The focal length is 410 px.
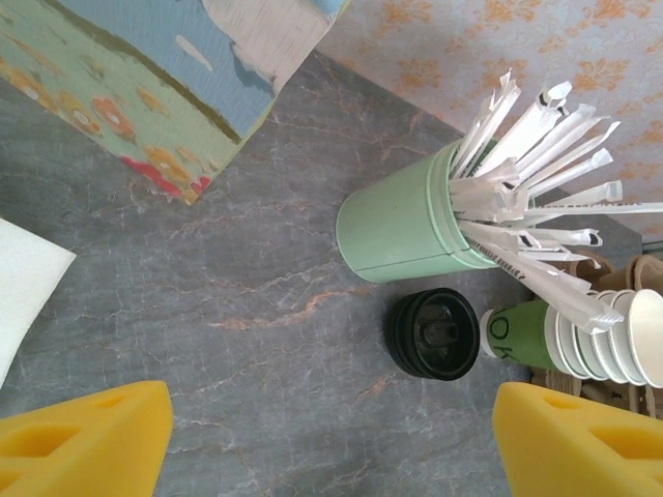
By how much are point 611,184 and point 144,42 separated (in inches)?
12.80

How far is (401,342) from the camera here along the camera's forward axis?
0.394 m

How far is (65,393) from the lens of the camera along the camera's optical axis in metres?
0.292

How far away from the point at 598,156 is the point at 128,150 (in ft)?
1.186

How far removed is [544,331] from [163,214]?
39.0cm

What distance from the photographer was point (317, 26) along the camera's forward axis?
0.484 ft

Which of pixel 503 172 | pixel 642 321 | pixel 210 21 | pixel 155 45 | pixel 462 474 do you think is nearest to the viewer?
pixel 210 21

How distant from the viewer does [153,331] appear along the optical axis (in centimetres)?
32.7

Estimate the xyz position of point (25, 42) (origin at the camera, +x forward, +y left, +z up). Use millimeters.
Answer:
(254, 189, 130)

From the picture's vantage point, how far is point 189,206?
1.171ft

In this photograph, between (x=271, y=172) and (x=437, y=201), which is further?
(x=271, y=172)

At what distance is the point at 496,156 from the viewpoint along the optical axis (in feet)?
0.989

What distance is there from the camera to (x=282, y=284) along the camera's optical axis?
0.388m

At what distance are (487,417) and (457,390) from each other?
0.195 ft

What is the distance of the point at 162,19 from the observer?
183 mm

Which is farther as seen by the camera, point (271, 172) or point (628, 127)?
point (628, 127)

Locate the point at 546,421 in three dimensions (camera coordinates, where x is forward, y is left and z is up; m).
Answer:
(0.073, -0.040, -0.031)

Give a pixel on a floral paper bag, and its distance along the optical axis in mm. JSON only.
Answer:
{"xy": [155, 83], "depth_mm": 228}
